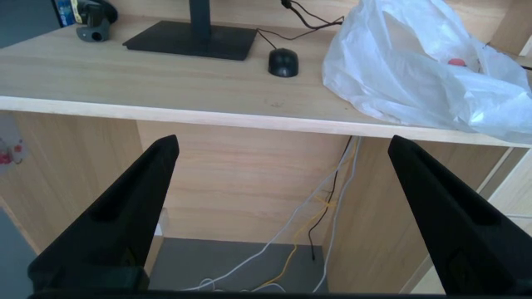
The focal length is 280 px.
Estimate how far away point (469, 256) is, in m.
0.080
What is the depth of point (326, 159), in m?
0.967
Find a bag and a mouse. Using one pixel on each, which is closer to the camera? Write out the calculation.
Bag: pixel (427, 99), depth ~ 30.8 cm
Mouse: pixel (283, 66), depth ~ 44.5 cm
Depths: 30.8 < 44.5
Closer to the camera: bag
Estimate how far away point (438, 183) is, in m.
0.098
